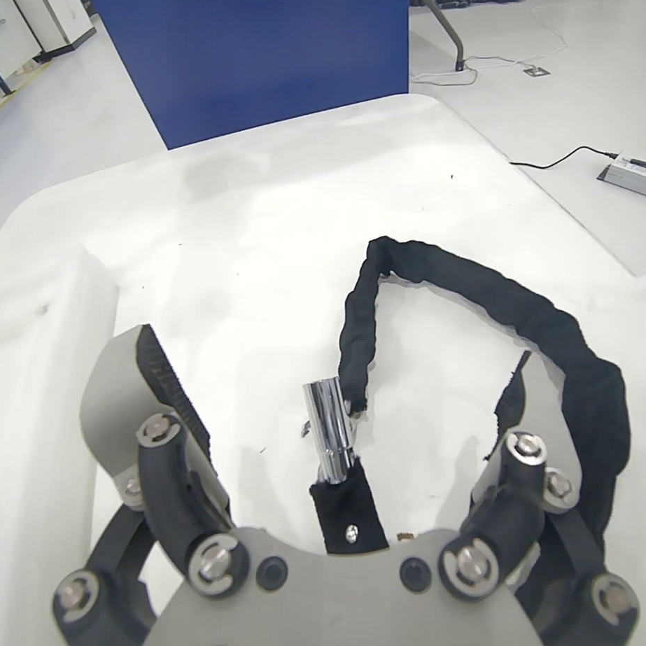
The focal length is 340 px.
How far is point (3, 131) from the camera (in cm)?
263.3
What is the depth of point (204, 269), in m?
0.298
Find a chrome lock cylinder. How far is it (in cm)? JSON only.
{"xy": [330, 431], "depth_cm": 16.1}
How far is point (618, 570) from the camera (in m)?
0.138
